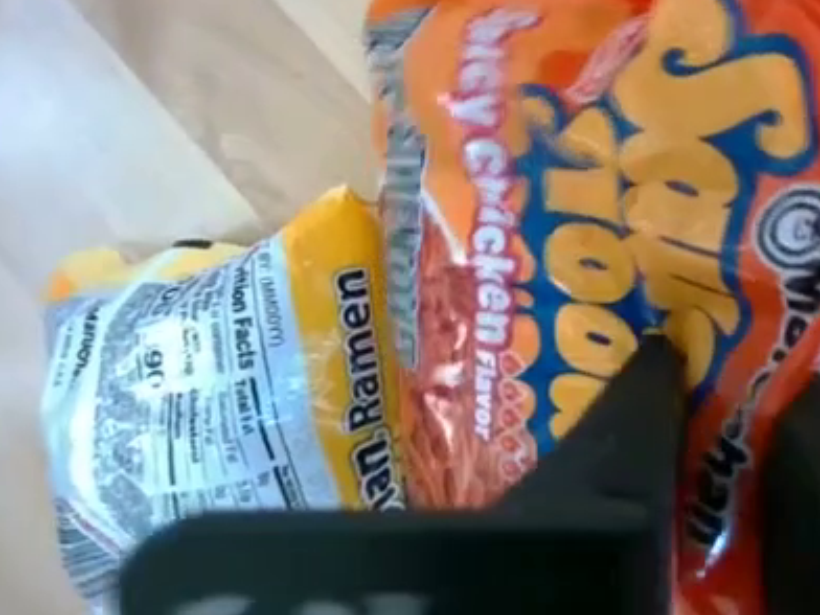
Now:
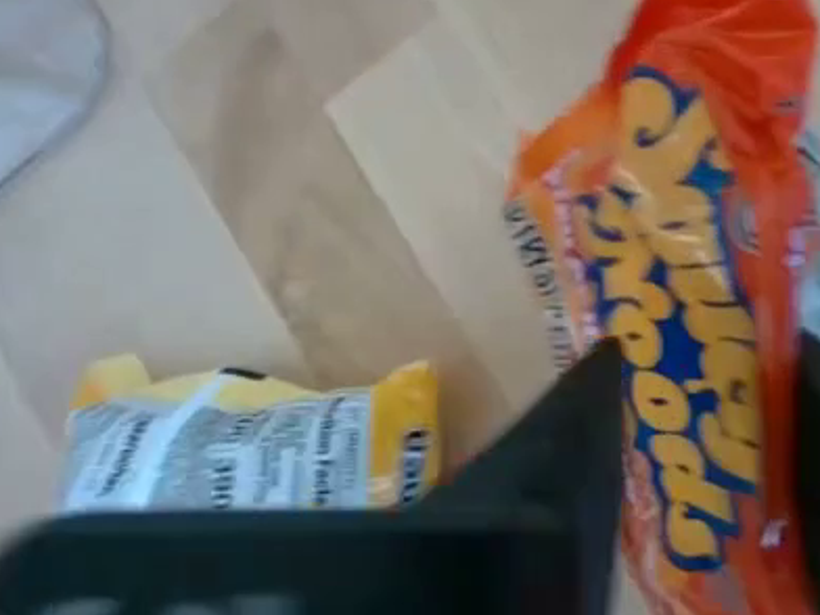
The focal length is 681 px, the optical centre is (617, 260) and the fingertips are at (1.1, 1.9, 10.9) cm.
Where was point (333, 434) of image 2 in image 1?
[246, 287]
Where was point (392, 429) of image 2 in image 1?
[314, 271]
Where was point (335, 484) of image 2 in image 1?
[260, 343]
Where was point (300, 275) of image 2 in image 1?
[229, 125]
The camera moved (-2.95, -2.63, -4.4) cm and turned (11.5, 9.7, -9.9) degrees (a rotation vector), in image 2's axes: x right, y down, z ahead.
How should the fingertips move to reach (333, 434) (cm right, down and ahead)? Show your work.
In image 1: (246, 287)
Lens distortion: small
With the camera's turn undone = (246, 287) rotated by (-11.5, -9.7, 9.9) degrees = (58, 353)
Parallax in x = 58 - 333 = -275 px
Pixels from centre = 58 - 617 = -559 px
Depth = (focal length · move right - pixels from centre · move ahead) / parallax = (681 · (-2.95) - (-559) · (-4.4)) / (-275) = (-2008.95 - 2459.6) / (-275) = -4468.55 / (-275) = 16.2 cm
Right of the camera = (x - centre x) · depth / focal length = (333 - 617) · 16.2 / 681 = -6.8 cm
Down from the camera = (y - centre y) · depth / focal length = (434 - 260) · 16.2 / 681 = 4.1 cm
Offset = (right, down, depth) - fingertips = (-6.8, 4.1, 16.2) - (1.1, 1.9, 10.9) = (-7.9, 2.2, 5.3) cm
Between the fingers? no
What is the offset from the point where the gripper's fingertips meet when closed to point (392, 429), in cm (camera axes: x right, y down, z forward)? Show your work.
In image 1: (314, 271)
Lens distortion: small
With the camera's turn undone = (314, 271) rotated by (-11.5, -9.7, 9.9) degrees = (147, 348)
Parallax in x = 147 - 392 = -245 px
Pixels from centre = 147 - 617 = -470 px
Depth = (focal length · move right - pixels from centre · move ahead) / parallax = (681 · (-2.95) - (-470) · (-4.4)) / (-245) = (-2008.95 - 2068) / (-245) = -4076.95 / (-245) = 16.6 cm
Right of the camera = (x - centre x) · depth / focal length = (392 - 617) · 16.6 / 681 = -5.5 cm
Down from the camera = (y - centre y) · depth / focal length = (429 - 260) · 16.6 / 681 = 4.1 cm
Offset = (right, down, depth) - fingertips = (-5.5, 4.1, 16.6) - (1.1, 1.9, 10.9) = (-6.6, 2.2, 5.7) cm
Between the fingers? no
